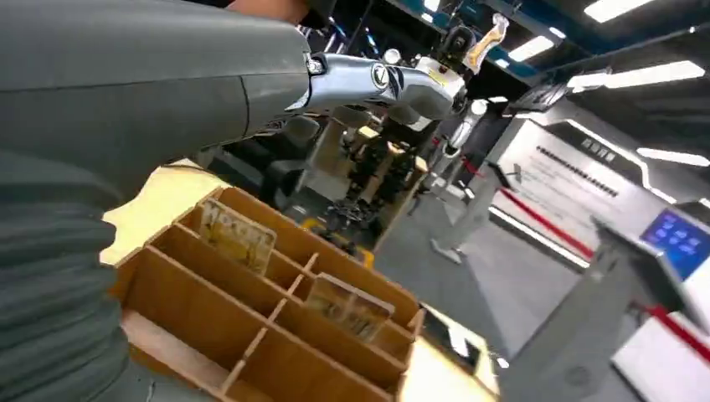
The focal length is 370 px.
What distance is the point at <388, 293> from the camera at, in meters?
~0.28 meters.
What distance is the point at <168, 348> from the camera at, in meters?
~0.24 meters.
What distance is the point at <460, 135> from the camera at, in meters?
~2.13 meters.
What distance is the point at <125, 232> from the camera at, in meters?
~0.39 meters.
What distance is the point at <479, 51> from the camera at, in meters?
~2.00 meters.
